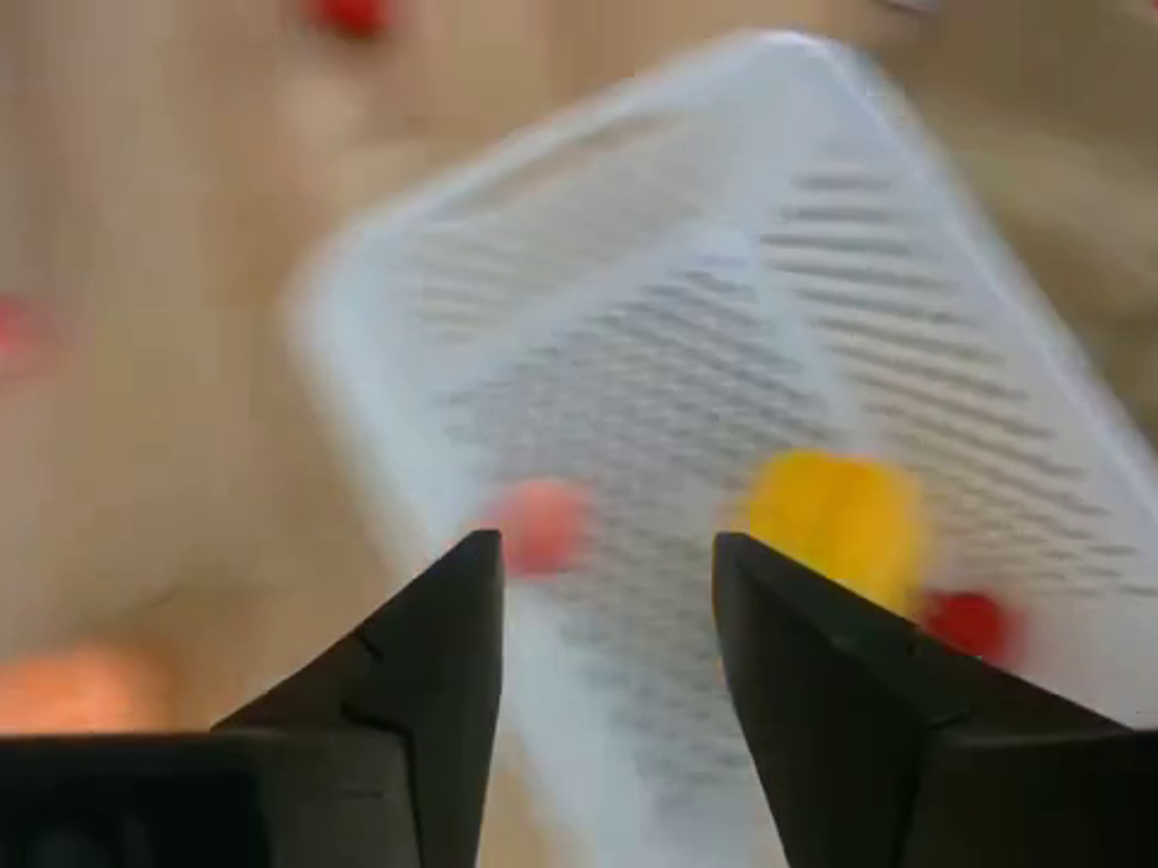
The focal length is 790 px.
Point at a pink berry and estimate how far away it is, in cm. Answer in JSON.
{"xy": [546, 522], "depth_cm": 24.5}
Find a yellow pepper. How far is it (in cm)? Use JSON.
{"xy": [835, 519], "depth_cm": 22.1}
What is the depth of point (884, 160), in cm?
19.7
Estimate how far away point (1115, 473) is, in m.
0.179
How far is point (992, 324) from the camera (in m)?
0.192
